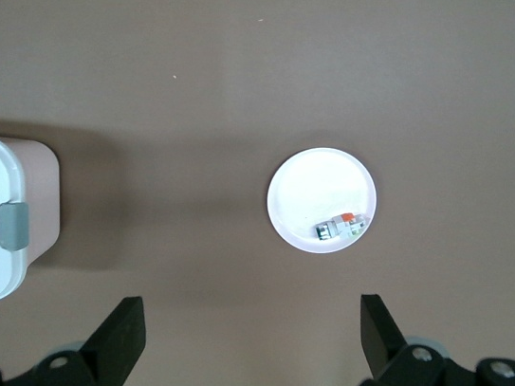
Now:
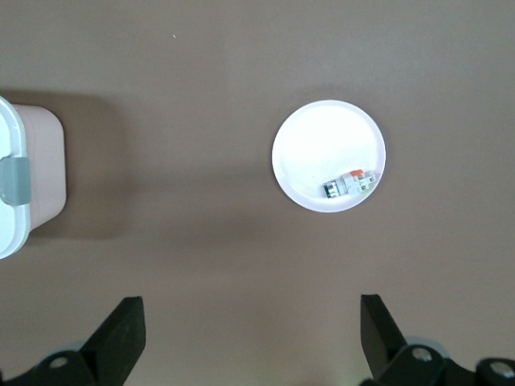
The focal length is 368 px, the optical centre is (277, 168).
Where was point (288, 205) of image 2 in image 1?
[281, 245]
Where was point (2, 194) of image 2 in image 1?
[0, 240]
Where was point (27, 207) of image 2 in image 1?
[24, 250]
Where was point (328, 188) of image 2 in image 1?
[320, 230]
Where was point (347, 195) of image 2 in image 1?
[338, 238]
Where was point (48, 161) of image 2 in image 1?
[45, 198]
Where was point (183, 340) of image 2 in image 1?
[173, 368]
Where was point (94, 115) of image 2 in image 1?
[91, 149]
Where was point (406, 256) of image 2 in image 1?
[390, 294]
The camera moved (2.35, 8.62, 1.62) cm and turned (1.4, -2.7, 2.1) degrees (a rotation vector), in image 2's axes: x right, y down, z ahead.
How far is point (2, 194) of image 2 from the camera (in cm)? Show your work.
In image 1: (0, 240)
Lens distortion: small
With the camera's turn undone = (0, 240) rotated by (-1.4, 2.7, -2.1) degrees = (28, 256)
Parallax in y = 256 - 194 = 62 px
Pixels from centre = 256 - 168 = 88 px
Depth = (focal length · move down - pixels from centre · move ahead) / parallax = (368 · 8.62 - 88 · 1.62) / 62 = (3172.16 - 142.56) / 62 = 3029.6 / 62 = 48.9 cm
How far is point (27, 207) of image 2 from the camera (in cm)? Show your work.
In image 1: (24, 250)
Lens distortion: small
With the camera's turn undone = (24, 250) rotated by (-1.4, 2.7, -2.1) degrees = (51, 266)
Parallax in y = 266 - 207 = 59 px
Pixels from centre = 266 - 168 = 98 px
Depth = (focal length · move down - pixels from centre · move ahead) / parallax = (368 · 8.62 - 98 · 1.62) / 59 = (3172.16 - 158.76) / 59 = 3013.4 / 59 = 51.1 cm
